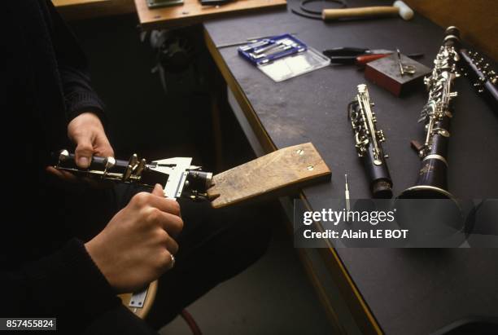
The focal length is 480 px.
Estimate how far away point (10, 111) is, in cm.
68.8
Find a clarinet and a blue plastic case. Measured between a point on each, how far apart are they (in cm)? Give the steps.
Clarinet: pixel (437, 122), depth: about 70.7 cm
Blue plastic case: pixel (271, 49), depth: about 95.1 cm
Gap across the image: about 28.8 cm
Depth gap = 95.1 - 70.7 = 24.4 cm
Straight-line distance = sqrt(gap across the image^2 + depth gap^2) = sqrt(28.8^2 + 24.4^2) = 37.7 cm
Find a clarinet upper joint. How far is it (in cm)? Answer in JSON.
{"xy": [369, 143], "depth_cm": 68.6}
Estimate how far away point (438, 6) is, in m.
1.00
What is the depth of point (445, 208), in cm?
56.9
